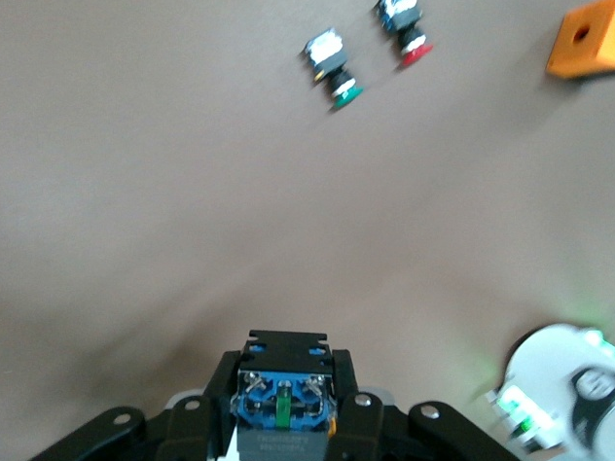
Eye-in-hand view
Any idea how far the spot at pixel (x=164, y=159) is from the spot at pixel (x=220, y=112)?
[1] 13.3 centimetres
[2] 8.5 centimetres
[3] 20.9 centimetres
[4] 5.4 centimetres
[2] 8.5 centimetres

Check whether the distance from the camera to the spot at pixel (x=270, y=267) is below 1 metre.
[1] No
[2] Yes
[2] Yes

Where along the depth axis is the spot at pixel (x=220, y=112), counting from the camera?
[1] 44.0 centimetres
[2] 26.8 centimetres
[1] 44.0 centimetres

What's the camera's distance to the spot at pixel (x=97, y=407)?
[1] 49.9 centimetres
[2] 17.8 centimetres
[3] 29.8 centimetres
[1] 49.9 centimetres

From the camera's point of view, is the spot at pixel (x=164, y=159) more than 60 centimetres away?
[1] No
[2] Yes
[1] No

